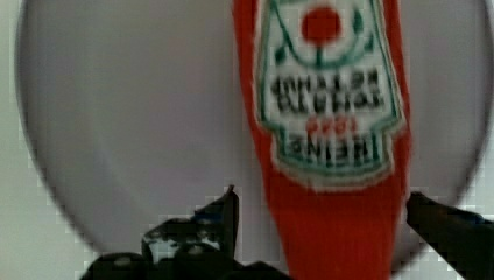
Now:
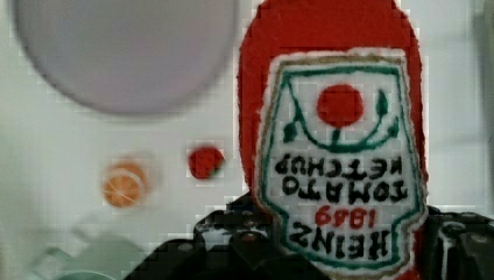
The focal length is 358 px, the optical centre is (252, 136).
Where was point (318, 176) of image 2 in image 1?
moved
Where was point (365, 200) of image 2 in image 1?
moved
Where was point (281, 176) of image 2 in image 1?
moved
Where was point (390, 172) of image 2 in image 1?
moved
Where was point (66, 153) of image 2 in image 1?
out of view
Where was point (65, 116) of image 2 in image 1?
out of view
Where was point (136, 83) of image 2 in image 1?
out of view
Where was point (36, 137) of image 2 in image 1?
out of view
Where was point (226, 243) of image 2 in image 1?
on the gripper
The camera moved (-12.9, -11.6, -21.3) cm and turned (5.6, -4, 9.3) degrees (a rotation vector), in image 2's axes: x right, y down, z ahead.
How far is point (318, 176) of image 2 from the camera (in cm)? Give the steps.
Match in image 1: it moved, so can't triangulate
Depth ≈ 12.7 cm
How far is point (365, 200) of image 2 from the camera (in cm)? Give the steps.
Match in image 1: it moved, so can't triangulate
Depth ≈ 12.5 cm
